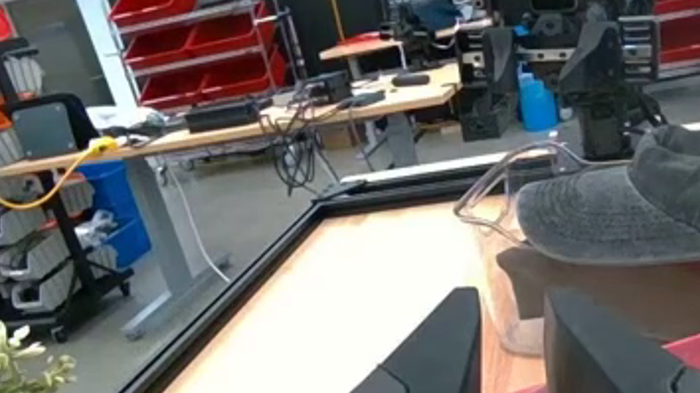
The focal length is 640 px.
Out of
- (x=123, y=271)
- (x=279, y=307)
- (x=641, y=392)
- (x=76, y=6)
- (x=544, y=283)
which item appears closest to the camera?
(x=641, y=392)

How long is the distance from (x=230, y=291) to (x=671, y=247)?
430 millimetres

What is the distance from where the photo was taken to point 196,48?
192.91 inches

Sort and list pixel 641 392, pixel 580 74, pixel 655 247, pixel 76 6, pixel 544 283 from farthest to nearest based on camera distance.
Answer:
1. pixel 76 6
2. pixel 580 74
3. pixel 544 283
4. pixel 655 247
5. pixel 641 392

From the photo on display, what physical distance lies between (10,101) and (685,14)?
3265 millimetres

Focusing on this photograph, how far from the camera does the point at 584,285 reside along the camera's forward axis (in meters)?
0.383

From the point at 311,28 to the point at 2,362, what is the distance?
4747 mm

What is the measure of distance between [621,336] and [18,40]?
10.436 feet

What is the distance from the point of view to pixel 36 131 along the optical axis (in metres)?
2.731

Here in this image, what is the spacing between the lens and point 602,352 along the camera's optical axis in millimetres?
75

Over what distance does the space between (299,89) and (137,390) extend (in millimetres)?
1994

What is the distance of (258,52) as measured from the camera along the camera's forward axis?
15.808 feet

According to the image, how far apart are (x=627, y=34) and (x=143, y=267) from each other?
354.0 cm

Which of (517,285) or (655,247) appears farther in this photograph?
(517,285)

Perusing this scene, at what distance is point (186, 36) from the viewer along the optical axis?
4916 mm

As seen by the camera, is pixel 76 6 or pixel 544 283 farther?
pixel 76 6

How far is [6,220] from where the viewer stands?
116.56 inches

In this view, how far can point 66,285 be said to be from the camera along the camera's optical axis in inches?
126.68

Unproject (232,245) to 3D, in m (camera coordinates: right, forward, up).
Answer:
(-0.591, 3.463, -0.259)

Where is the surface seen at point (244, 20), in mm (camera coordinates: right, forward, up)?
(-738, 4836, 1270)

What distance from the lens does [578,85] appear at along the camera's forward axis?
531 millimetres

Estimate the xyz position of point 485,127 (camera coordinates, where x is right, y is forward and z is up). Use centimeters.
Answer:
(49.7, 230.0, 25.3)

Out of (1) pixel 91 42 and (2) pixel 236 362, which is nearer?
(2) pixel 236 362
